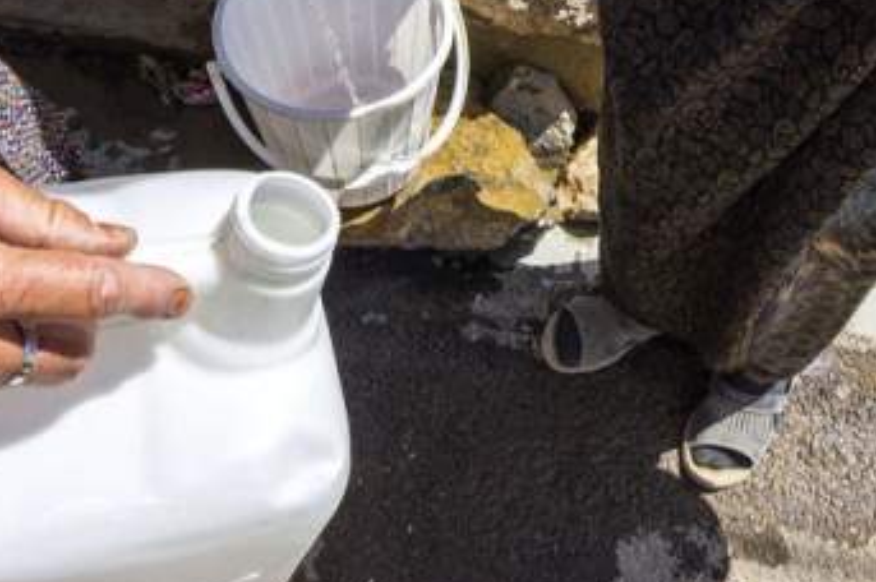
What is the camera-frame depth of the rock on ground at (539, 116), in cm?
238.1
